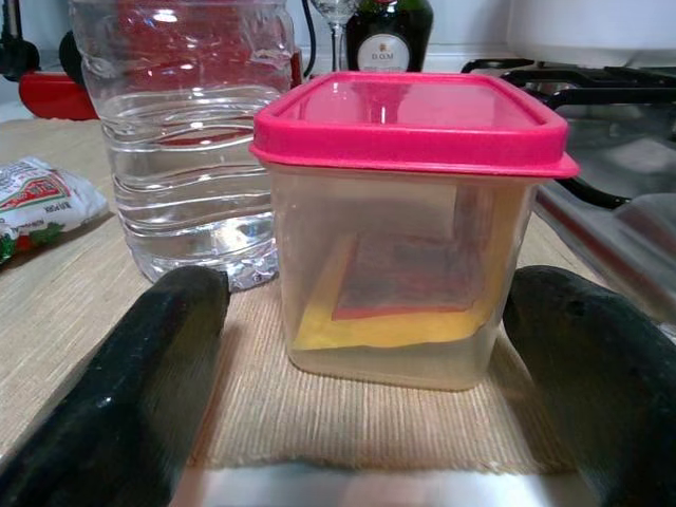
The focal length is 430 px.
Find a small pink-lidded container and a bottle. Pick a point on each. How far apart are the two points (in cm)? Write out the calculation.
Small pink-lidded container: pixel (407, 174), depth: about 7.7 cm
Bottle: pixel (388, 31), depth: about 42.3 cm
Difference across the image: about 20.6 cm
Depth difference = 42.3 - 7.7 = 34.6 cm
Distance = sqrt(difference across the image^2 + depth difference^2) = sqrt(20.6^2 + 34.6^2) = 40.3 cm
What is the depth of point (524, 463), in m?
0.090
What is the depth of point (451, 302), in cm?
9.2
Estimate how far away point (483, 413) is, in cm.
10.0
